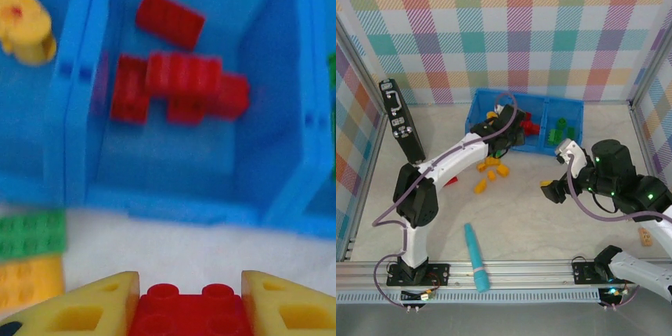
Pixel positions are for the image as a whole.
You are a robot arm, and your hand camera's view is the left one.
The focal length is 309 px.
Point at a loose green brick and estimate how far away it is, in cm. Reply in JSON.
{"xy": [30, 232], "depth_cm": 22.7}
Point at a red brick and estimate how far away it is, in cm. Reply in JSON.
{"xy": [190, 328], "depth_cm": 7.5}
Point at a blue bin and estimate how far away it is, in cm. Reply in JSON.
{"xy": [176, 207], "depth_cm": 21.8}
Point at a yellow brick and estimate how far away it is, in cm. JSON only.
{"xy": [18, 279], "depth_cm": 21.7}
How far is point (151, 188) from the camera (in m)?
0.275
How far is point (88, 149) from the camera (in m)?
0.183
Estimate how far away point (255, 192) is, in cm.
24.7
